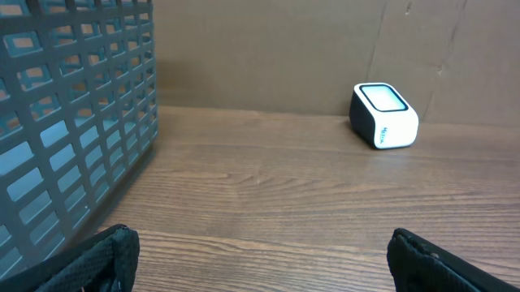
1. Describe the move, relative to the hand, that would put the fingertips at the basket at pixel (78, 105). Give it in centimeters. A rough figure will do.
16 cm to the left, then 0 cm up, then 15 cm forward.
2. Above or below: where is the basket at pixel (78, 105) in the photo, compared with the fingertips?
Above.
